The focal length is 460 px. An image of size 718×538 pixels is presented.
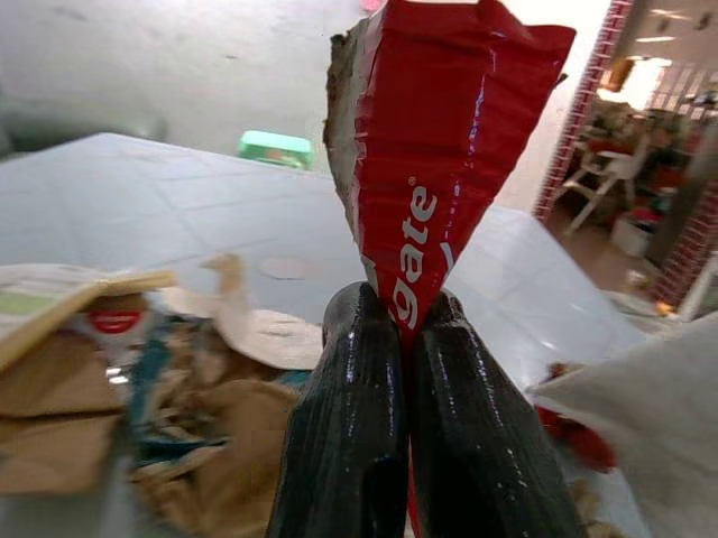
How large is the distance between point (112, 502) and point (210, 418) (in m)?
0.053

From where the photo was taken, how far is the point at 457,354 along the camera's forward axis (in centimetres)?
6.6

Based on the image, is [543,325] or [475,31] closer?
[475,31]

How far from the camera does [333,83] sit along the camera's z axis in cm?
10.2

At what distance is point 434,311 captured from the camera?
0.253 ft

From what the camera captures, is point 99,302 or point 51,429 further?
point 99,302

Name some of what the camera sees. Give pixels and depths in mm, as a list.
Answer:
- red toothpaste box [442,157]: 70 mm

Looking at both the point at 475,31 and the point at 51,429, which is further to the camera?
the point at 51,429

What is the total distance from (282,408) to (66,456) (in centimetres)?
9.7

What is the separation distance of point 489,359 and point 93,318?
0.288m

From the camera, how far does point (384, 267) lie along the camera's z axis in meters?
0.076

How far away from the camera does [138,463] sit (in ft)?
0.658

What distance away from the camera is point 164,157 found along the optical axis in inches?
30.85

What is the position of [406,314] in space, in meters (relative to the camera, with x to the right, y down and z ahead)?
(0.007, 0.008, 0.076)

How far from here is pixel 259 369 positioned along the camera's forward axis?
26.1cm

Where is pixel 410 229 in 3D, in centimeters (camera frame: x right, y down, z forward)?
(0.8, -0.6, 7.3)

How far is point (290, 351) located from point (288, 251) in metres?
0.231

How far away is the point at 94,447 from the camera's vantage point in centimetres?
20.9
